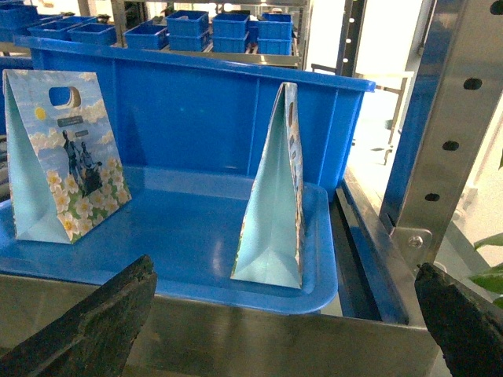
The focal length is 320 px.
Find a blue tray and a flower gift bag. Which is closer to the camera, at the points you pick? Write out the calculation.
Blue tray: pixel (182, 217), depth ≈ 37.2 cm
Flower gift bag: pixel (67, 181), depth ≈ 30.0 cm
Depths: 30.0 < 37.2
Answer: flower gift bag
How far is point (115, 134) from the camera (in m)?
0.437
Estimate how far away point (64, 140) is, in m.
0.300
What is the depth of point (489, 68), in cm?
22.9
